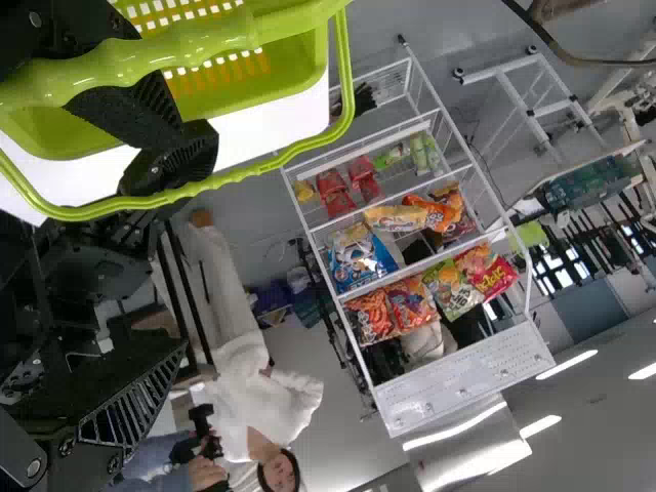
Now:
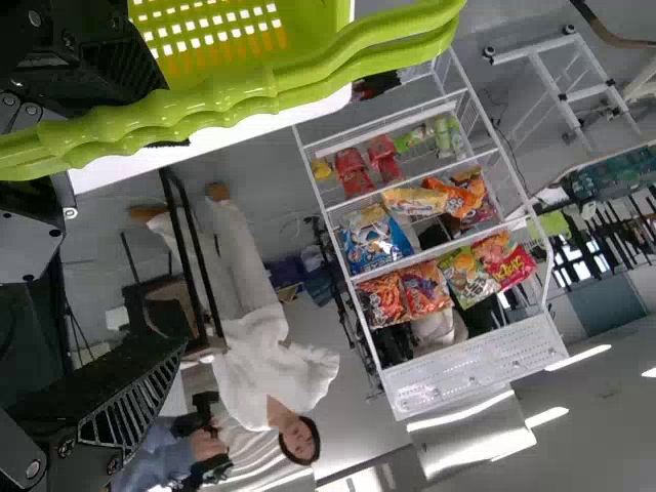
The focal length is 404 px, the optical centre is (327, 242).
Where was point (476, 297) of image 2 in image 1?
[461, 309]
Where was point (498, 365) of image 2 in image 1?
[488, 375]
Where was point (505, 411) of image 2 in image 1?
[499, 423]
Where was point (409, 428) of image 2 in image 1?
[405, 447]
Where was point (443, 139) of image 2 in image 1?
[420, 157]
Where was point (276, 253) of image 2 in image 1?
[261, 277]
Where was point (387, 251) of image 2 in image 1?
[373, 268]
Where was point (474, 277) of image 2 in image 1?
[458, 289]
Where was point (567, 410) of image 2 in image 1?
[560, 418]
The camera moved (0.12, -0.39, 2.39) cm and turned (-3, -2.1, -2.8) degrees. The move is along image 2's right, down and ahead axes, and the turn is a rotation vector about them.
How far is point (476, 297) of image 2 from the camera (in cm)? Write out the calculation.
In image 1: (461, 309)
Lens distortion: small
With the camera's turn undone = (461, 309) rotated by (3, 2.1, 2.8) degrees = (474, 295)
Parallax in x = 474 - 476 = -2 px, too small to triangulate
Depth ≈ 157.6 cm
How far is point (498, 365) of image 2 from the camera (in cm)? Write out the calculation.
In image 1: (488, 375)
Lens distortion: small
With the camera's turn undone = (488, 375) rotated by (3, 2.1, 2.8) degrees = (496, 362)
Parallax in y = 362 - 365 = -3 px, too small to triangulate
Depth ≈ 153.1 cm
